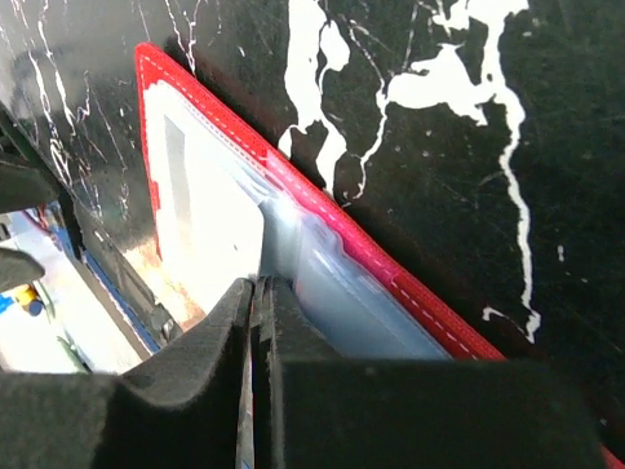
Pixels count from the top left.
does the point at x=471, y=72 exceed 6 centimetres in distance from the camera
Yes.
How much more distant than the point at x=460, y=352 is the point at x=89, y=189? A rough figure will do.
18 centimetres.
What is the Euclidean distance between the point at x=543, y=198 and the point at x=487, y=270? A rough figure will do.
2 centimetres.
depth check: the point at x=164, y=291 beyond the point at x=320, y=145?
Yes.
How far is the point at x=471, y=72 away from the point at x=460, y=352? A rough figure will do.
5 centimetres.
